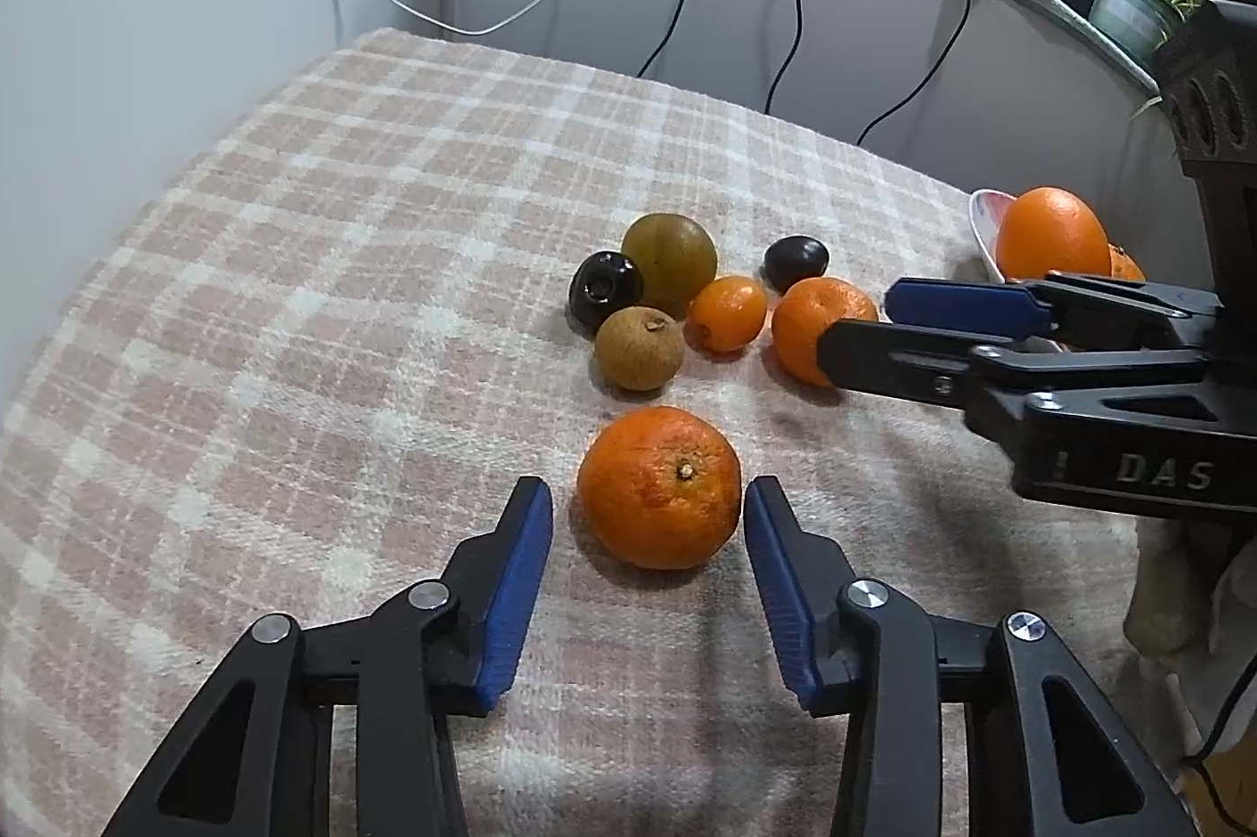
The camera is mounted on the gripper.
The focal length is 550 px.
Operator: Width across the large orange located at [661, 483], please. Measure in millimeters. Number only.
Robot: 37
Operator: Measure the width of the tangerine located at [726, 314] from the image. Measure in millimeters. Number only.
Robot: 27
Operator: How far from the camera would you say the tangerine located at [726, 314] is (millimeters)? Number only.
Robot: 176
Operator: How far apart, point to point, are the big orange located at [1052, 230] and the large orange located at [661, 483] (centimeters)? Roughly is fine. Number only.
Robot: 22
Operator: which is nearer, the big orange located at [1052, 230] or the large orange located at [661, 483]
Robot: large orange
